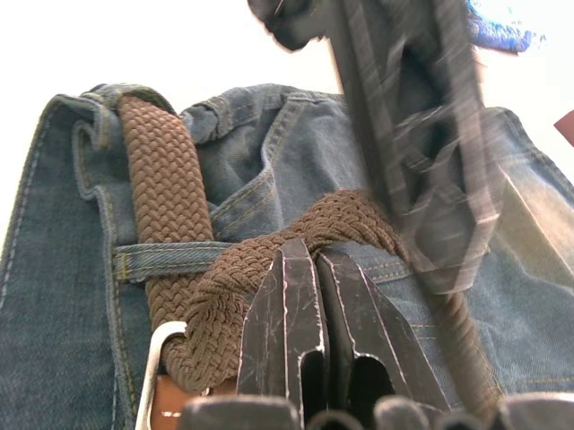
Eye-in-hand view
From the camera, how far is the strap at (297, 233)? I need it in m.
0.105 m, roughly.

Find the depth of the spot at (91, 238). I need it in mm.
About 137 mm.

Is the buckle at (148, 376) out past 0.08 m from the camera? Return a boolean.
True

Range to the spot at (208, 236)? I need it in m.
It's about 0.145 m away.

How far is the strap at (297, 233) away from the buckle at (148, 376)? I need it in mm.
Close to 66 mm.

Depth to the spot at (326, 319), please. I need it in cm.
7.0 cm from the camera.

